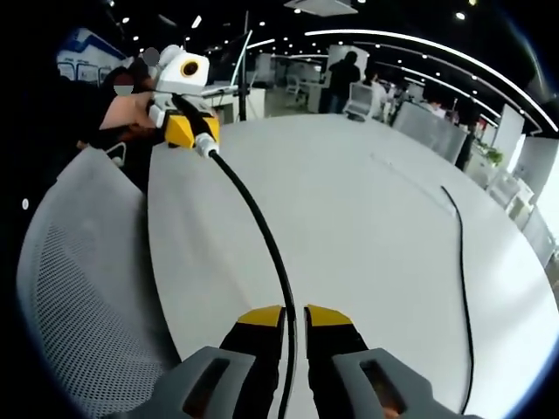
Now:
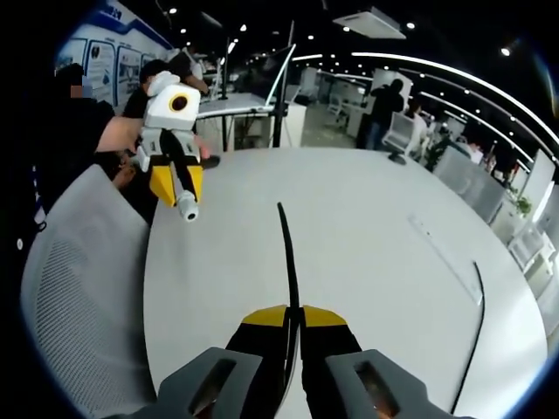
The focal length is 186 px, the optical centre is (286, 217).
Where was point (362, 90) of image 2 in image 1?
[319, 67]
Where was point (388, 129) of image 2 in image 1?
[347, 99]
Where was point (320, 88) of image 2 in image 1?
[277, 72]
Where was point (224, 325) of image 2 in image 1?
[231, 238]
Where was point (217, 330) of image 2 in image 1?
[225, 244]
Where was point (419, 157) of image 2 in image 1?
[382, 122]
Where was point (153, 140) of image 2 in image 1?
moved
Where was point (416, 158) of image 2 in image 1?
[379, 123]
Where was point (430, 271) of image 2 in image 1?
[399, 188]
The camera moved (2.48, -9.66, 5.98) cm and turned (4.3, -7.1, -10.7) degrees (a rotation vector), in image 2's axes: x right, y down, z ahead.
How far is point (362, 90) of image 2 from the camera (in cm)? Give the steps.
Match in image 1: (319, 67)
Lens distortion: too large to triangulate
Estimated depth: about 411.3 cm
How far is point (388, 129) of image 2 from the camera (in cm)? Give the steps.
Match in image 1: (347, 99)
Lens distortion: too large to triangulate
Estimated depth: about 235.4 cm
